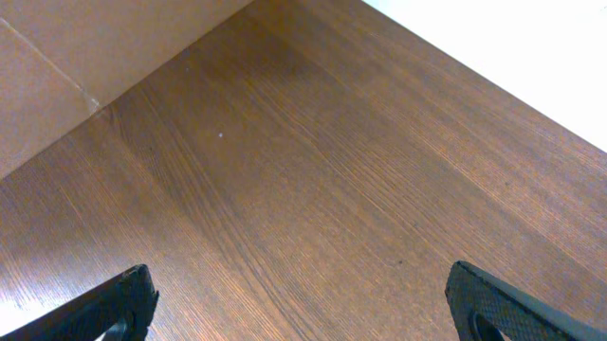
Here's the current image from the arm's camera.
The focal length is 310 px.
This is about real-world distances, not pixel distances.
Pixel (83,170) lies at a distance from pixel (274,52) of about 31.6 centimetres.
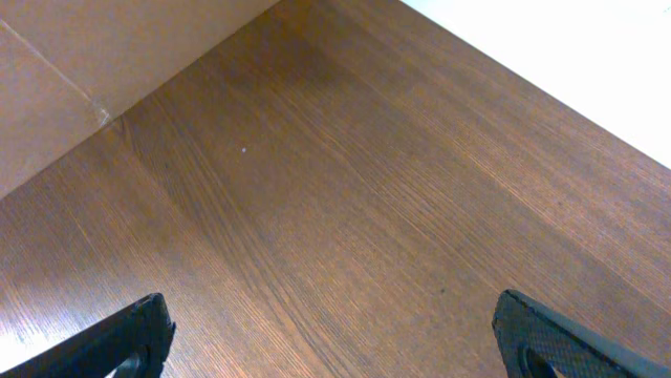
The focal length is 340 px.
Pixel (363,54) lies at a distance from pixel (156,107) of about 29.0 centimetres.
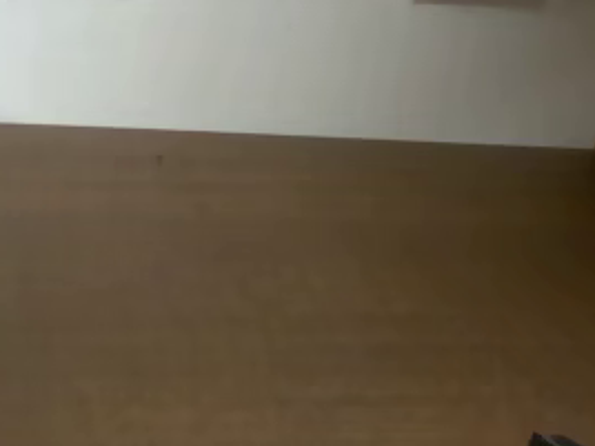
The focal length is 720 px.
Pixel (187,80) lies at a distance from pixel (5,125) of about 15.8 centimetres.
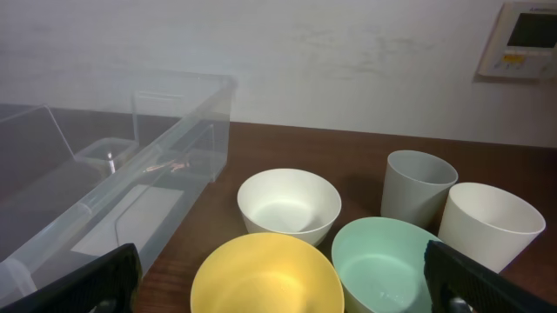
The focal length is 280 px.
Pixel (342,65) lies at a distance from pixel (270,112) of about 17.6 centimetres.
